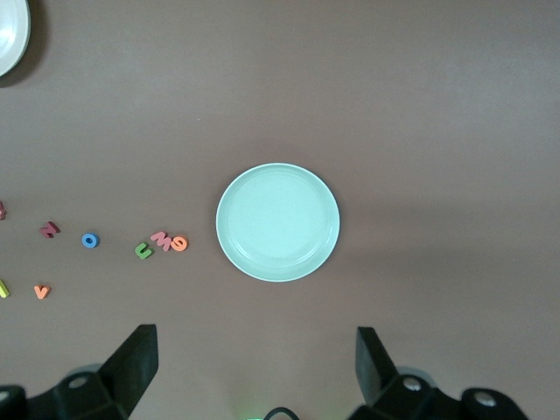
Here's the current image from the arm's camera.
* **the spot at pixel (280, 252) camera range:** 577mm
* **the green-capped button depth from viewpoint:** Not in this picture
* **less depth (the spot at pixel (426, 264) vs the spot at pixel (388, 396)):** The spot at pixel (388, 396)
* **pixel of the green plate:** (277, 221)
